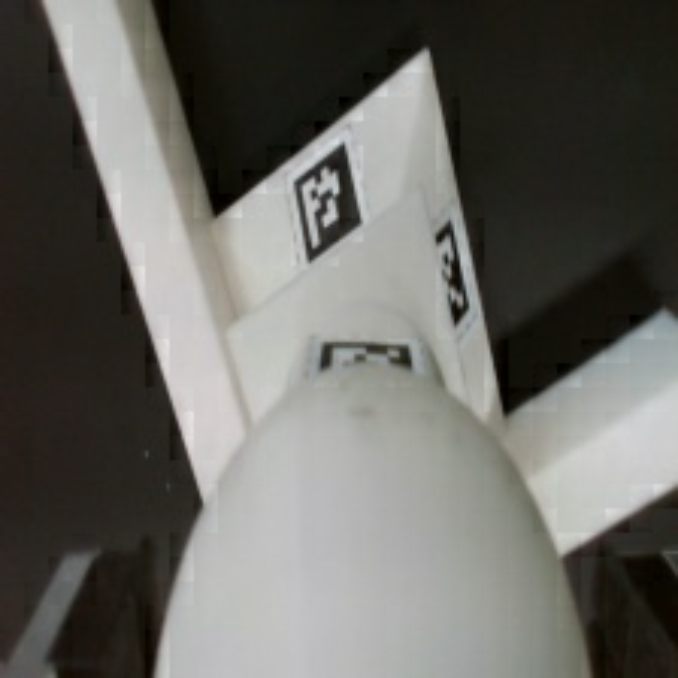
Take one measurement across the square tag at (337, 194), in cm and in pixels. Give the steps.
Physical size ≈ 2.5 cm
Endpoints: (293, 202), (362, 191)
Size in pixels = √((362 - 293)² + (202 - 191)²) = 70 px
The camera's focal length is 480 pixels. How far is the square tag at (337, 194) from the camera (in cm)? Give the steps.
Distance from the camera = focal length × physical size / size in pixels = 480 × 2.5 / 70 = 17.1 cm
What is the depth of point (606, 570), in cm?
8.0
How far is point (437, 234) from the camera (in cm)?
16.7
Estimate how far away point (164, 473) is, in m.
0.203
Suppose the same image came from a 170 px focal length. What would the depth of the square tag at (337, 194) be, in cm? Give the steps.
Distance from the camera = focal length × physical size / size in pixels = 170 × 2.5 / 70 = 6.1 cm
